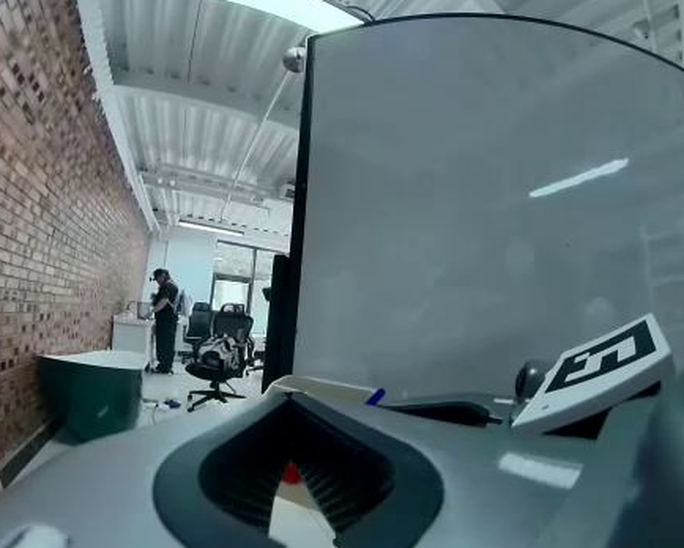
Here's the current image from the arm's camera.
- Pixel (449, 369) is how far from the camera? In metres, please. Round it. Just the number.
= 0.28
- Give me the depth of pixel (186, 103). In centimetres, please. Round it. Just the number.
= 146
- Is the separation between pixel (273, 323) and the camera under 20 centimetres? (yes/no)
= No.
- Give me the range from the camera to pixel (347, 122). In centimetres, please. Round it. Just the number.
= 37
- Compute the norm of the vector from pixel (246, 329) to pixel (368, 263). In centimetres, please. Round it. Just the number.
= 252
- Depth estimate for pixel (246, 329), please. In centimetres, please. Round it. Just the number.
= 249
